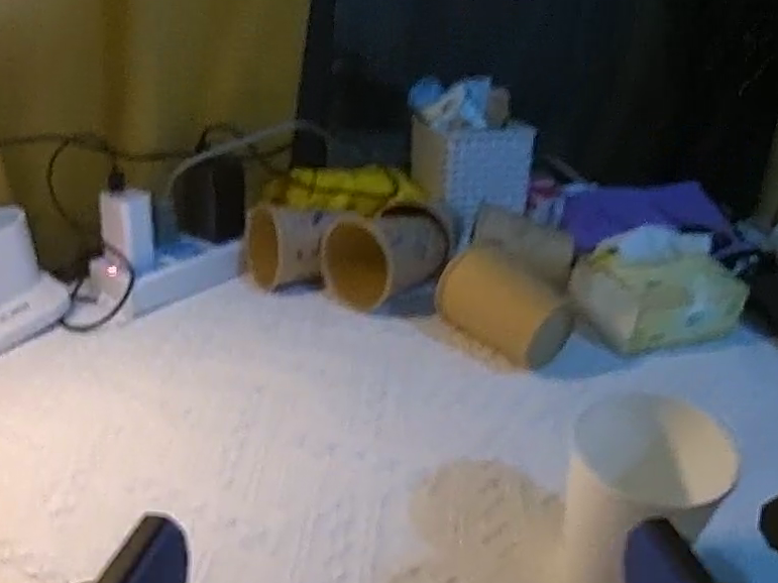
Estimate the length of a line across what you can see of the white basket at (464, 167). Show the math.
Physical size ~ 11.4 cm
Edges: (414, 178), (528, 182)
Size in pixels = sqrt((528 - 414)**2 + (182 - 178)**2) = 114 px
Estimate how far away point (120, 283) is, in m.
0.44
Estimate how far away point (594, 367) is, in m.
0.42
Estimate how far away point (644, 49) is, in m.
1.02
